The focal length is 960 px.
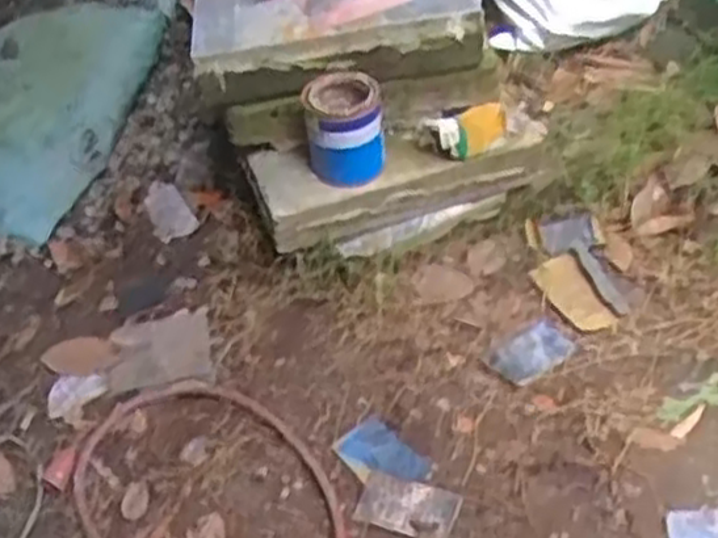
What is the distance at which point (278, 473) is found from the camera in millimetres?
1162

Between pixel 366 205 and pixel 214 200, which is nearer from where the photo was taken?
pixel 366 205

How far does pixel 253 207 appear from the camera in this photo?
1.461 metres

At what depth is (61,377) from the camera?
1.320 metres

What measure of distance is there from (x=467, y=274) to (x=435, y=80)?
0.283 metres

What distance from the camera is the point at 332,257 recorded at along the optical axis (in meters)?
1.346

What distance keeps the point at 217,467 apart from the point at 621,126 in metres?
0.845

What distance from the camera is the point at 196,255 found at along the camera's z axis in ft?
4.879

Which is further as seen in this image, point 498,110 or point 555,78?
point 555,78

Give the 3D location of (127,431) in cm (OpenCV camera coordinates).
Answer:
(-30.3, 21.2, 125.9)

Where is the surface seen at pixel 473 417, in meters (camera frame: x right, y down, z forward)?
(0.145, 0.189, 1.226)

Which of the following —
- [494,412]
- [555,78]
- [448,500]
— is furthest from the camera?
[555,78]

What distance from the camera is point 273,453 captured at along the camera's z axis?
119.1 centimetres

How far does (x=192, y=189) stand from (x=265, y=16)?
1.074ft

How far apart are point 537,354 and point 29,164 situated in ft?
2.973

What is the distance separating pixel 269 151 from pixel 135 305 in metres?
0.319

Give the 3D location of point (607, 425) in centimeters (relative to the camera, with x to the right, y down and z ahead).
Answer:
(30.7, 19.4, 119.7)

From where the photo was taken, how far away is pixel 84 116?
1.729 m

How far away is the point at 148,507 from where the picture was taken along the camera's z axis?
3.788 feet

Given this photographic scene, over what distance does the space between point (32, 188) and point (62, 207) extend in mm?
60

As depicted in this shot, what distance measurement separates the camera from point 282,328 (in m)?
1.368

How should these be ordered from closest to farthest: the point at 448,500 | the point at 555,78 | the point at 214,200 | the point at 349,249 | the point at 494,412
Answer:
the point at 448,500 → the point at 494,412 → the point at 349,249 → the point at 214,200 → the point at 555,78
